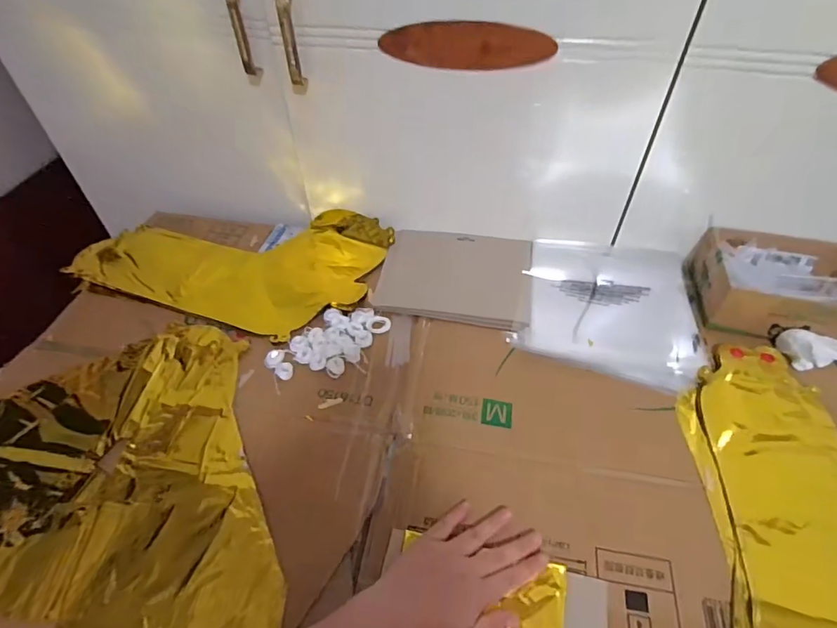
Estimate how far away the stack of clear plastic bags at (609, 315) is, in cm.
62.2
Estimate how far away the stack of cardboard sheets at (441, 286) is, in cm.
66.1
